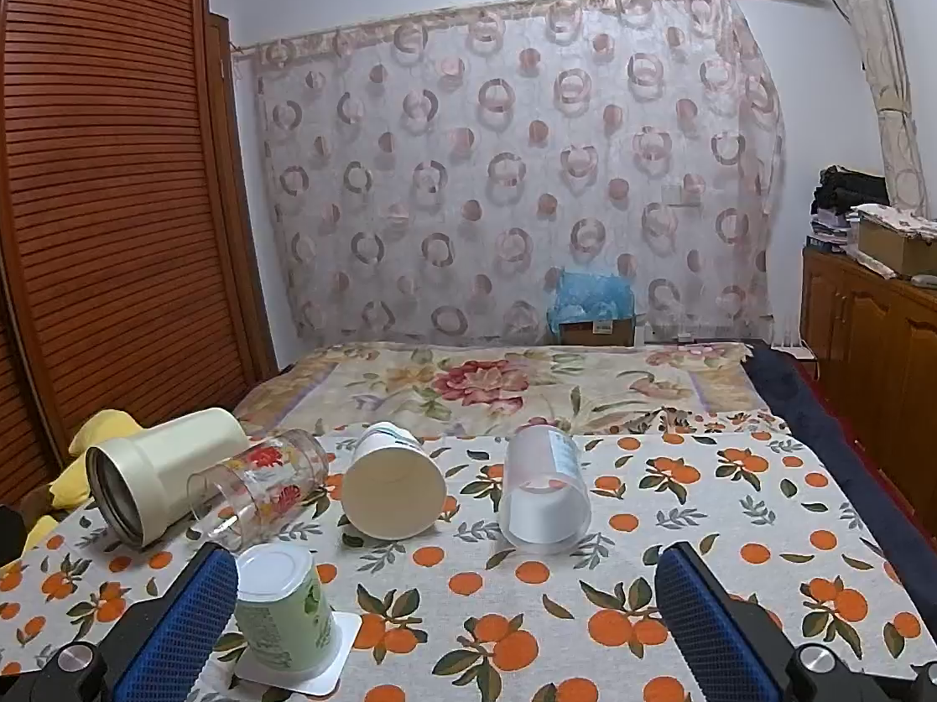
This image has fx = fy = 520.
Question: Would a rightward swipe starting at the frosted plastic cup near x=543, y=504, as seen by the camera, head toward the paper cup near x=395, y=489?
Answer: no

Question: To tow the frosted plastic cup near x=543, y=504 farther from the paper cup near x=395, y=489, which way should the robot drag it, right or left?
Answer: right

